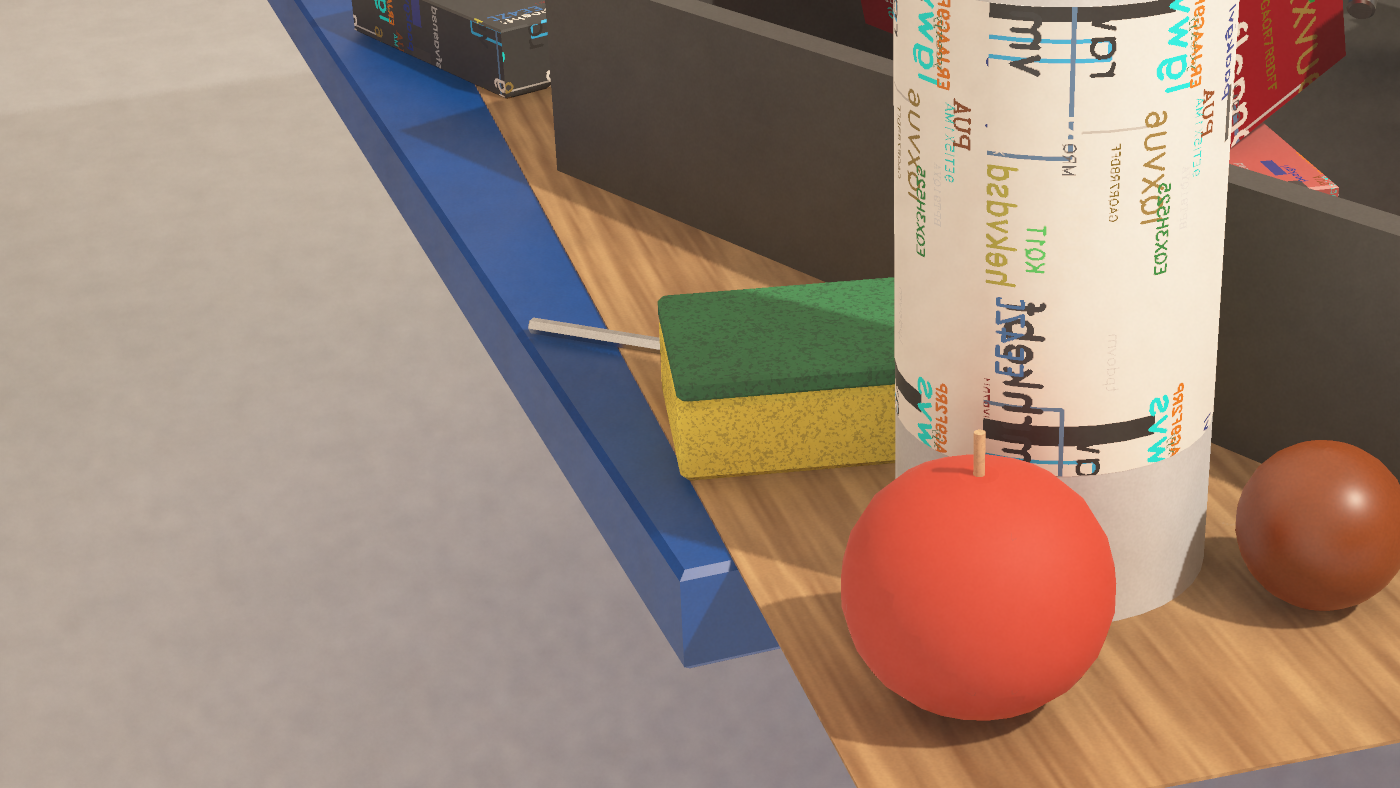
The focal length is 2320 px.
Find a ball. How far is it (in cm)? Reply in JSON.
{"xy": [1321, 525], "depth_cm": 52.5}
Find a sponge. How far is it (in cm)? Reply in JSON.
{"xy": [780, 377], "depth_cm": 60.7}
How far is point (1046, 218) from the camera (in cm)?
50.2
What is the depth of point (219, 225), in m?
2.524
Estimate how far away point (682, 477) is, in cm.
62.3
